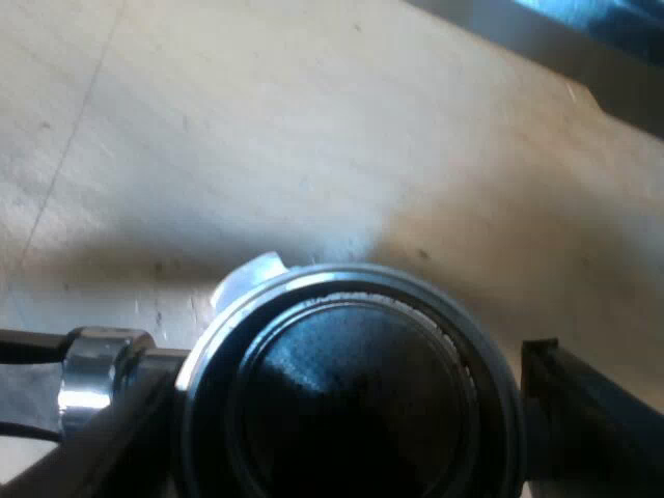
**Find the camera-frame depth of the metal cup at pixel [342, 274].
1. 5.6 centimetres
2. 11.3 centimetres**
2. 11.3 centimetres

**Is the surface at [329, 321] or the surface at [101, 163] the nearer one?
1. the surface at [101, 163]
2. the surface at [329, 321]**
2. the surface at [329, 321]

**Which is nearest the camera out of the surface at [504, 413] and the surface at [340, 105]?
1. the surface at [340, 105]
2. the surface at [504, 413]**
2. the surface at [504, 413]

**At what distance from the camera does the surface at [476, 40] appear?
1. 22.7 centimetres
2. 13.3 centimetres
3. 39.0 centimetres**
1. 22.7 centimetres

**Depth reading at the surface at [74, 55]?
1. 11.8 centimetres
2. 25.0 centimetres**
2. 25.0 centimetres

